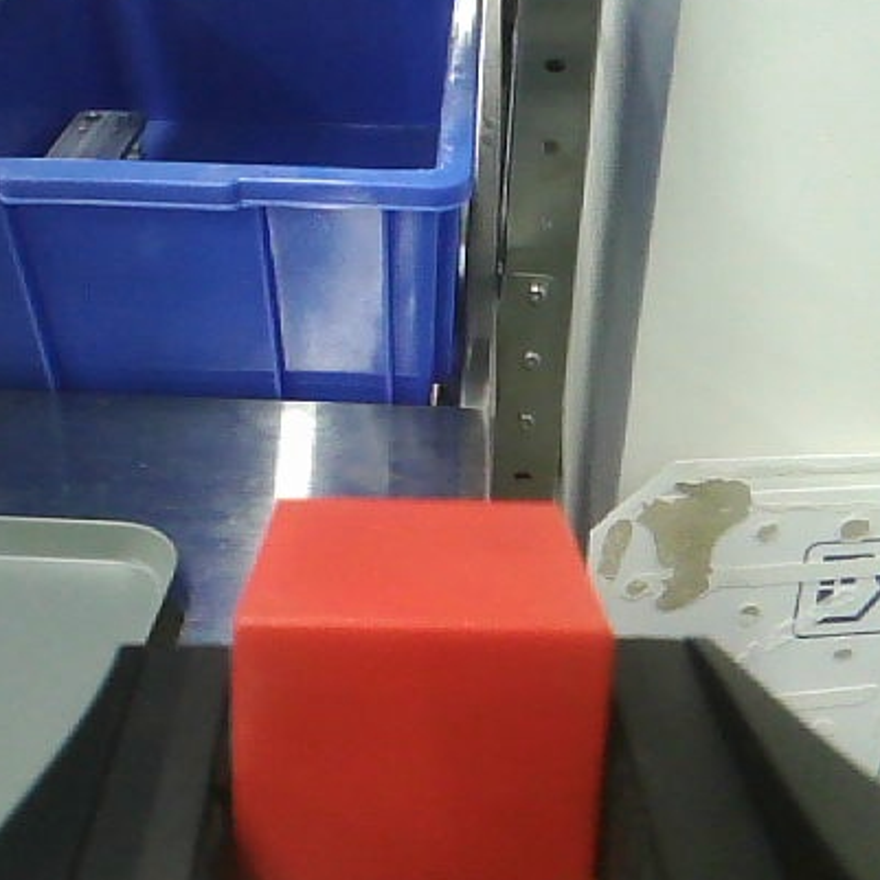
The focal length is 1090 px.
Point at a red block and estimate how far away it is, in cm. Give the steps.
Position in the image: (424, 650)
Edges: (234, 718), (605, 728)
Apparent size = √((605 − 234)² + (728 − 718)²) = 371 px
Physical size ≈ 3.4 cm
Distance = focal length × physical size ÷ apparent size = 1090 × 3.4 ÷ 371 = 10.0 cm
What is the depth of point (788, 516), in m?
0.864
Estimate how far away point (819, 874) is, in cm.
7.8
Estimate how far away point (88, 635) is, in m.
0.446
